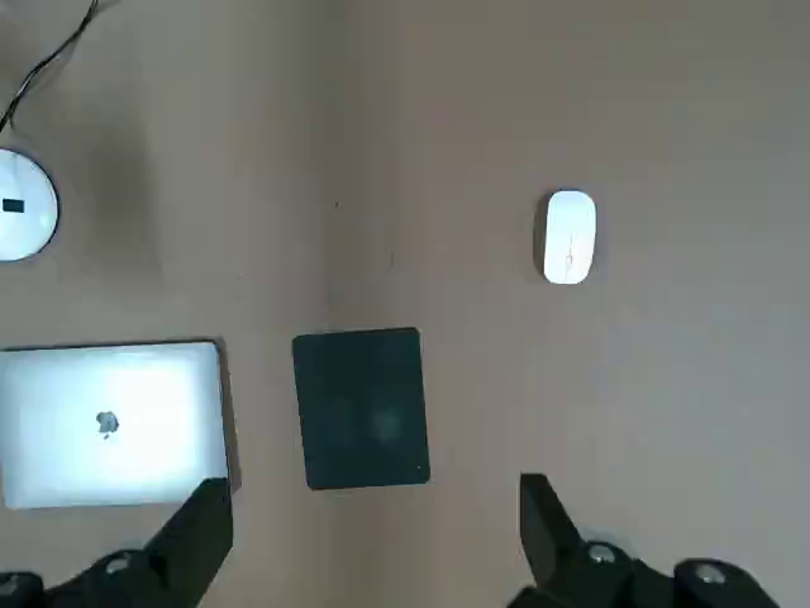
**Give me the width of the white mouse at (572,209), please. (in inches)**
2.3 in

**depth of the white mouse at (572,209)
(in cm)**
58.5 cm

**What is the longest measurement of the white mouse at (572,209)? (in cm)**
11.3 cm

